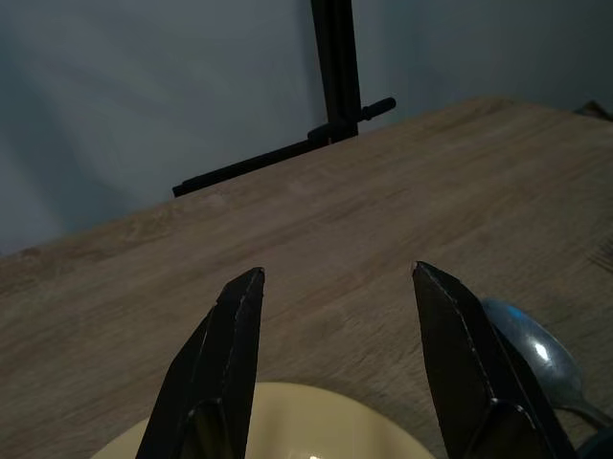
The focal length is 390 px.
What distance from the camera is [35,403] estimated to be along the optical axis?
0.254 metres

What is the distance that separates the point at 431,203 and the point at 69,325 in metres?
0.333

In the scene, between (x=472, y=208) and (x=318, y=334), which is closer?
(x=318, y=334)

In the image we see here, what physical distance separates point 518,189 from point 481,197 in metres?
0.037

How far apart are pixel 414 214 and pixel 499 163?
0.449ft

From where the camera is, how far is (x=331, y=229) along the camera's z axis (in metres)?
0.367

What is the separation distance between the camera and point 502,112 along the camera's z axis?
54.2 cm

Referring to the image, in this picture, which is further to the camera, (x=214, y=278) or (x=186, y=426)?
(x=214, y=278)

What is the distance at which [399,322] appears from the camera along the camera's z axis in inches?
10.42

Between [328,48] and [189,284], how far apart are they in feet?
2.362

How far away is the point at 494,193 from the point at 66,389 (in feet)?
1.268

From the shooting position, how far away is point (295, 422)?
203mm

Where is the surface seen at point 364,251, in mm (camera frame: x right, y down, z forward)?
(46, 20, 334)

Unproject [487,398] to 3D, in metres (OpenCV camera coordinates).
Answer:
(0.030, 0.029, 0.066)

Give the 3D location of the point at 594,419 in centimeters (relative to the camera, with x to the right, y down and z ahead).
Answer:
(14.1, 9.5, 19.4)

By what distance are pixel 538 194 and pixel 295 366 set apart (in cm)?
27.9

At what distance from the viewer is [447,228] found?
0.343 meters

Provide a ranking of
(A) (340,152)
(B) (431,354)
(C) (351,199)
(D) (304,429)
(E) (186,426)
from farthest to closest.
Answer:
(A) (340,152), (C) (351,199), (D) (304,429), (B) (431,354), (E) (186,426)

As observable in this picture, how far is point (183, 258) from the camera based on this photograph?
36.6 cm

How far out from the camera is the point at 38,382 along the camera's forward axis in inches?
10.54

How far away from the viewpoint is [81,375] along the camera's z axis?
26.8 cm

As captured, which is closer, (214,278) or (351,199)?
(214,278)

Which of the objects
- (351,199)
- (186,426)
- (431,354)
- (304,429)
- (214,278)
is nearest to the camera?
(186,426)
